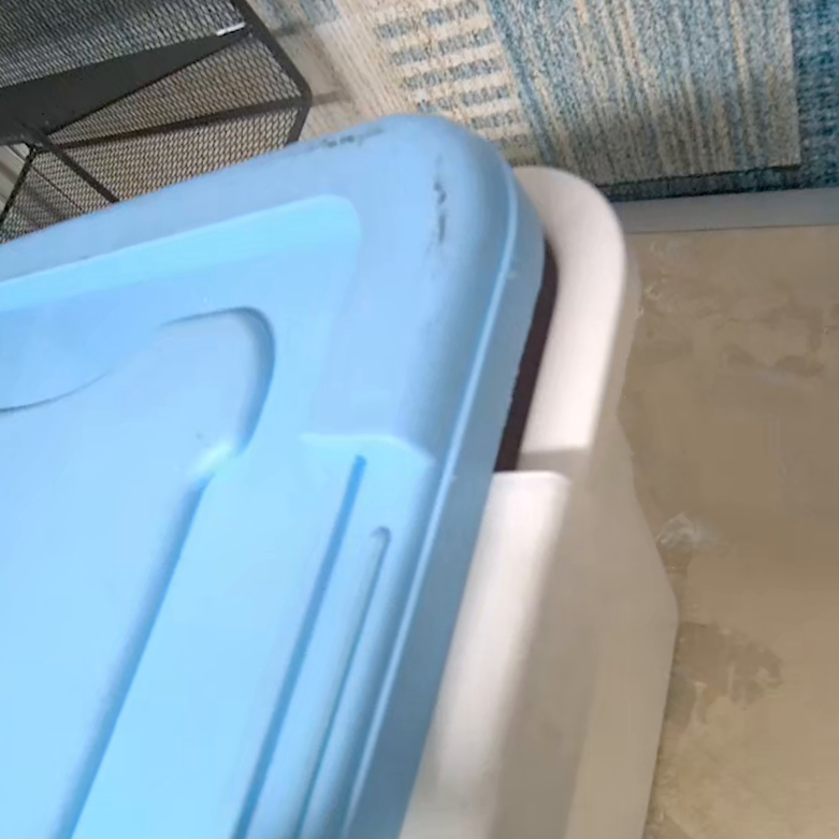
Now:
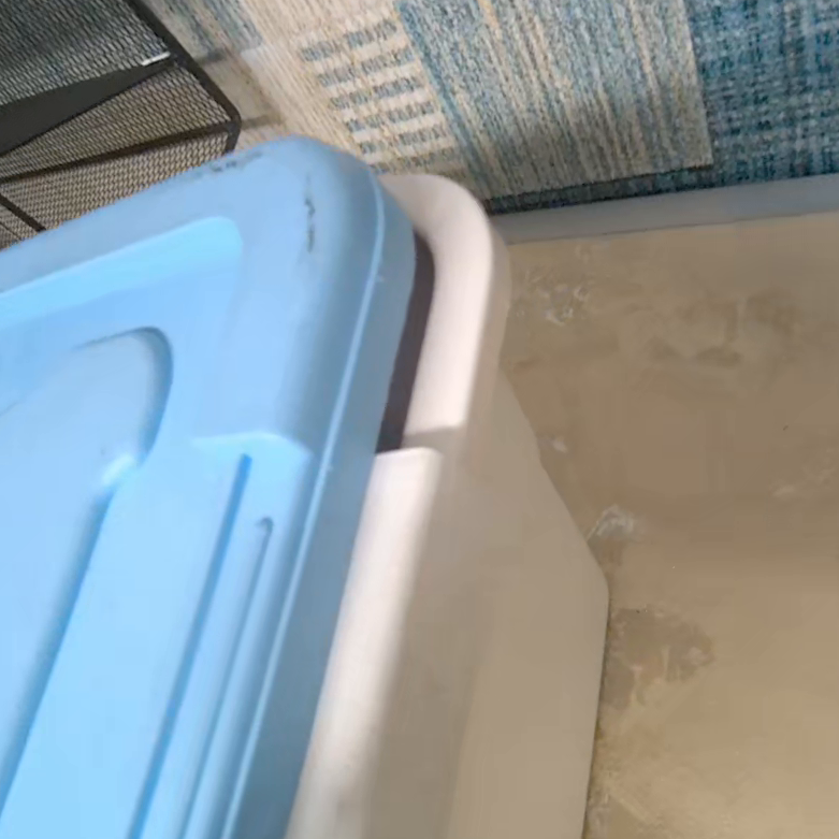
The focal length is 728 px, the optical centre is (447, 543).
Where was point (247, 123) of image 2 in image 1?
[317, 99]
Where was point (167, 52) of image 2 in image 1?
[242, 22]
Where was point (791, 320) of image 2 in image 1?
out of view
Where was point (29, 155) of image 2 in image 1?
[97, 121]
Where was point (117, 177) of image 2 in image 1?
[180, 149]
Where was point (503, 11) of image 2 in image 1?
out of view
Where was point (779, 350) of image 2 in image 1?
out of view
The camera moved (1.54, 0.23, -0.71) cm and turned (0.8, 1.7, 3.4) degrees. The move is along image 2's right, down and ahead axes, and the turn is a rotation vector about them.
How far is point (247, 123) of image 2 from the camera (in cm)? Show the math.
Match in image 1: (317, 99)
Lens distortion: small, but non-square pixels can throw off triangulation
Depth ~ 43.7 cm
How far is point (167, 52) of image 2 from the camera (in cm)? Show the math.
Match in image 1: (242, 22)
Lens distortion: small, but non-square pixels can throw off triangulation
Depth ~ 36.5 cm
